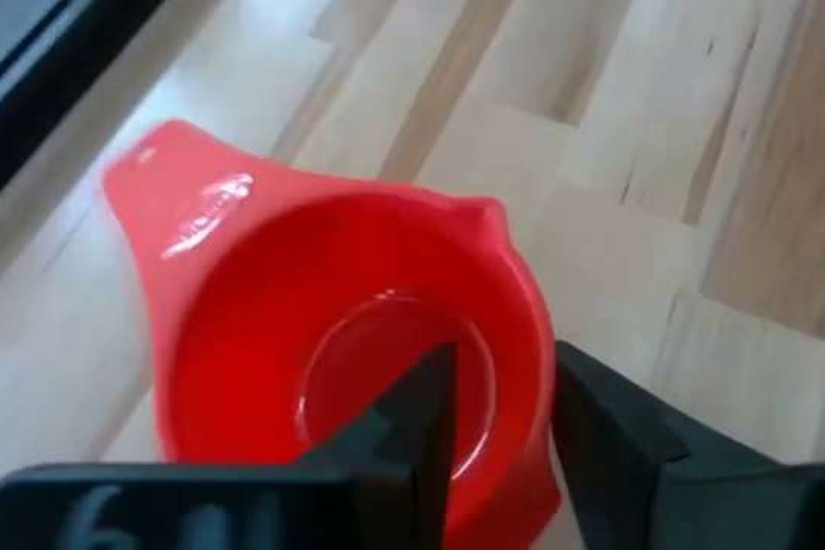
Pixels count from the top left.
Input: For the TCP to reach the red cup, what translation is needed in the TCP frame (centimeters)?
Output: 4 cm left, then 2 cm up, then 1 cm forward
